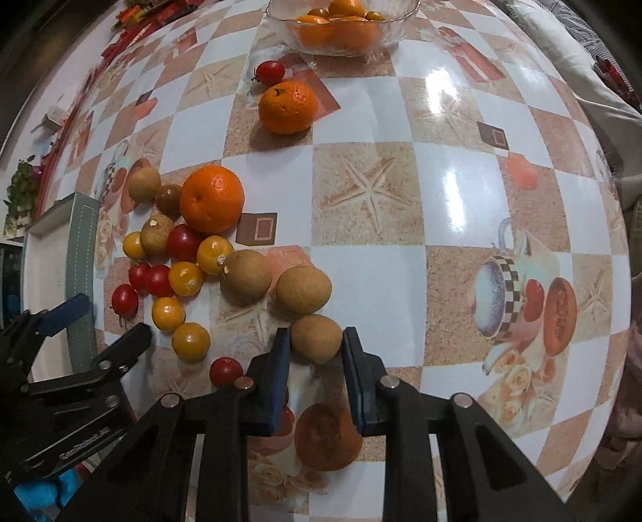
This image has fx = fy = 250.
If you measured straight from the brown longan at (317,337) to the red tomato at (270,71) with a ruler, what would you get?
7.2 inches.
Which is further into the scene, the red tomato at (270,71) or the spot at (281,92)?
The red tomato at (270,71).
What's the range from the camera to the brown longan at (317,337)?
4.3 inches.
What distance is the spot at (134,409) from the camera at?
5.8 inches.
